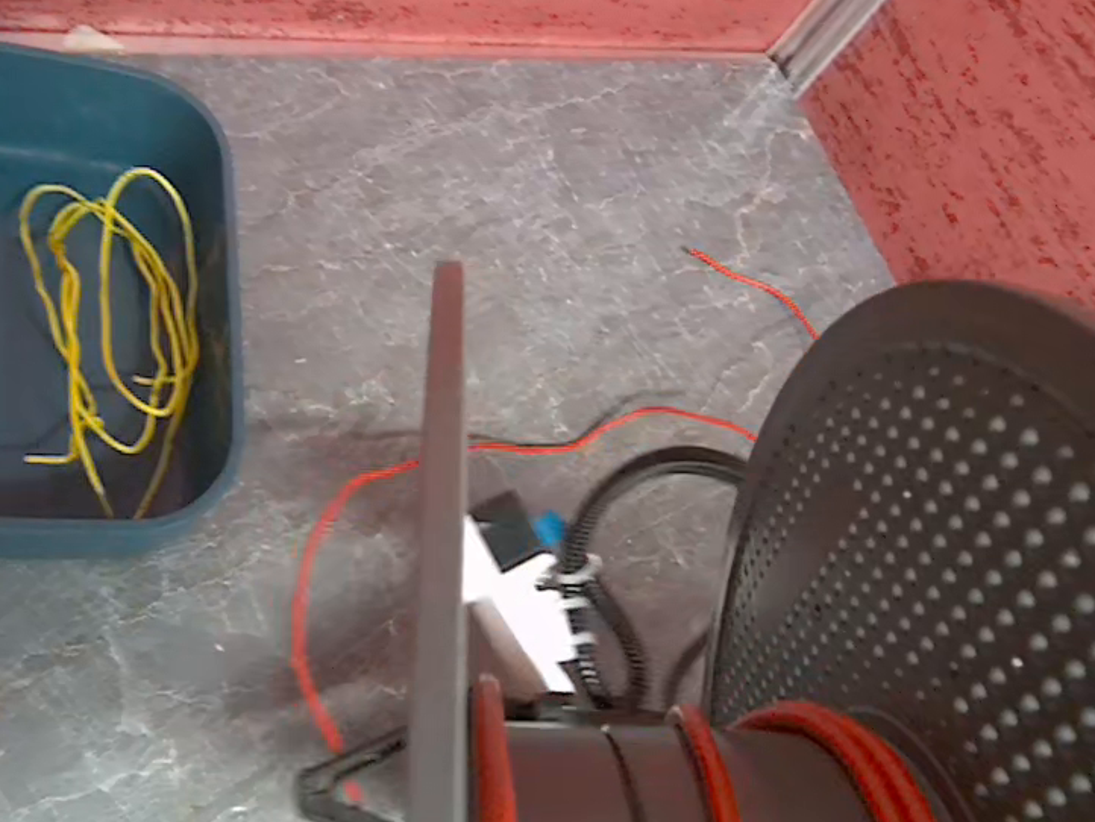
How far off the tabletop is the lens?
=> 48.1 centimeters
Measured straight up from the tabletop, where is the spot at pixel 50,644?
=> 0.0 centimeters
